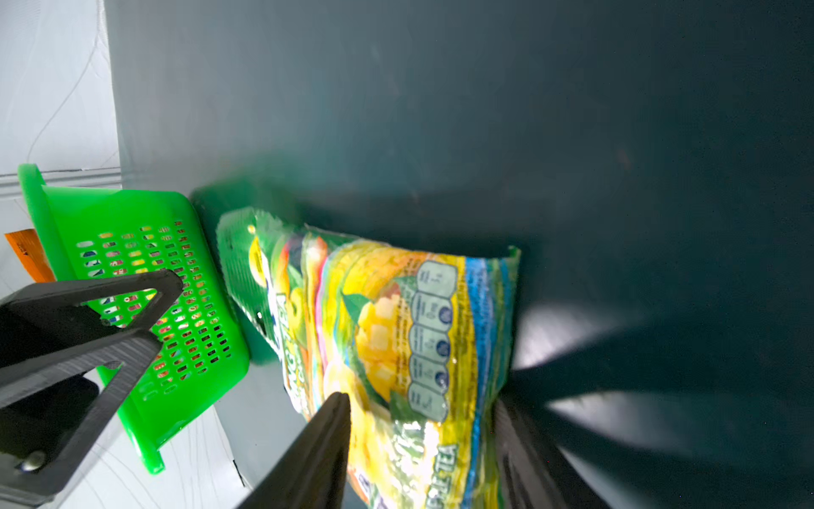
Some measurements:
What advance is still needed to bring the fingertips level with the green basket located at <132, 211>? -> 16.9 cm.
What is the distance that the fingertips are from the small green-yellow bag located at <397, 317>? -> 3.7 cm.
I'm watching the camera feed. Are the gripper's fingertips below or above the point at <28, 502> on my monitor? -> Above.
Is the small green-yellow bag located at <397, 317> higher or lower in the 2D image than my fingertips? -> Higher.
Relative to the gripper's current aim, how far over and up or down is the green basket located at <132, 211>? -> Left by 24.3 cm and up by 0.7 cm.
